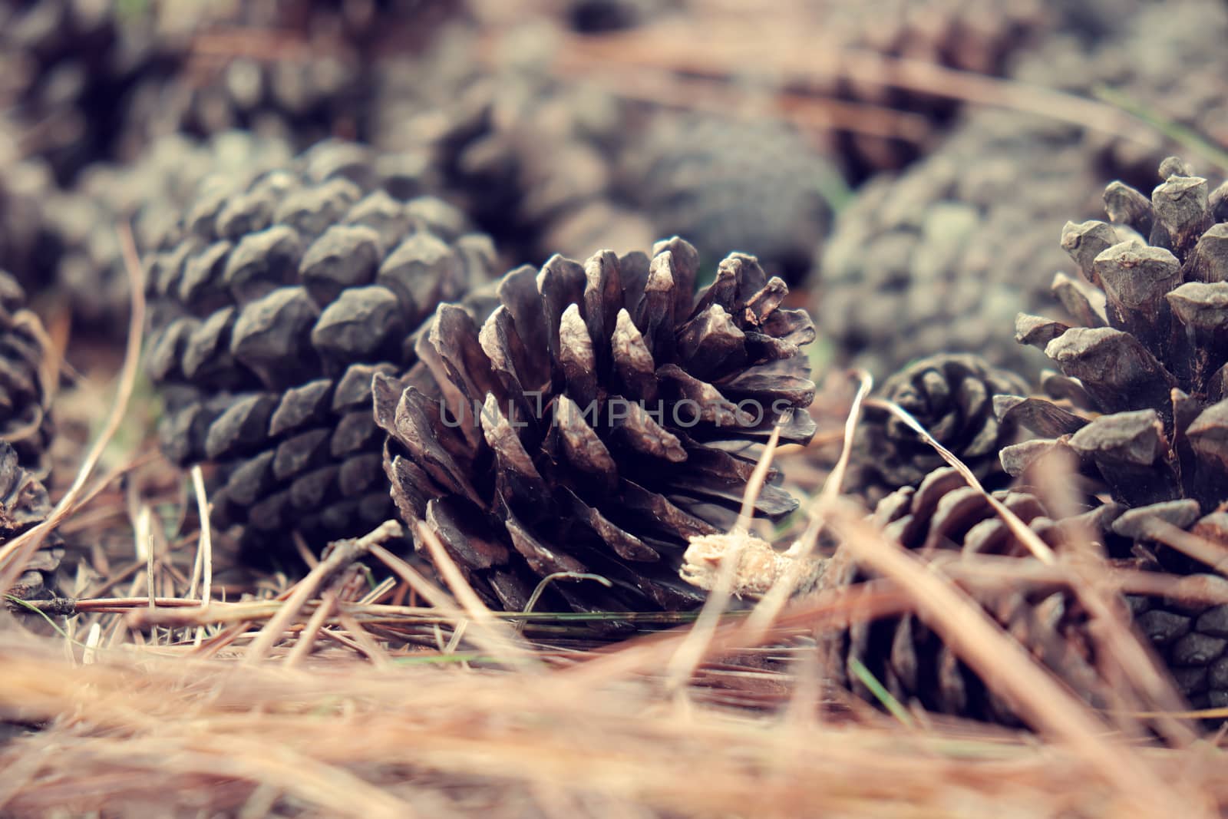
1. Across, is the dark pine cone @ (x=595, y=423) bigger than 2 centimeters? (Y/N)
Y
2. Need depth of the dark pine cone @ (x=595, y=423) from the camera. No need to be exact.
around 19 centimeters
